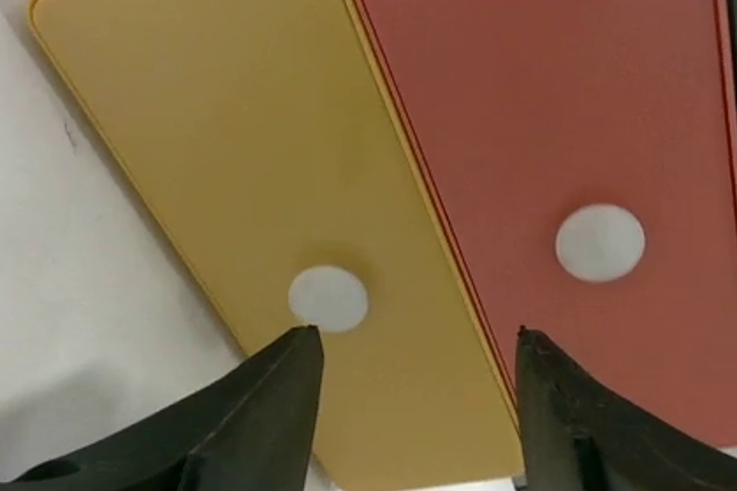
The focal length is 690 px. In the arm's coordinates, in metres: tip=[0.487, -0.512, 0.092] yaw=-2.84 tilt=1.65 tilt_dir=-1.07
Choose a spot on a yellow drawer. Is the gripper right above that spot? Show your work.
Yellow drawer: pixel (208, 50)
Spot straight below the gripper: (147, 420)
Error right in the picture ≈ -0.063 m, after correcting for the viewing angle (in raw pixels, the point is right of the landing spot)
Error up in the picture ≈ 0.040 m
Picture right, in the arm's axes = (cos(yaw), sin(yaw)) = (cos(-2.84), sin(-2.84)) = (-0.955, -0.297)
Picture up, in the arm's axes = (-sin(yaw), cos(yaw)) = (0.297, -0.955)
Move = error right × picture right + error up × picture up = -0.063 × (-0.955, -0.297) + 0.040 × (0.297, -0.955) = (0.072, -0.019) m
Goal = tip + move = (0.487, -0.512) + (0.072, -0.019) = (0.559, -0.531) m
Distance to move = √(0.072² + (-0.019)²) = 0.074 m
Lined up (within 0.02 m)? 0.074 ≥ 0.02, so no
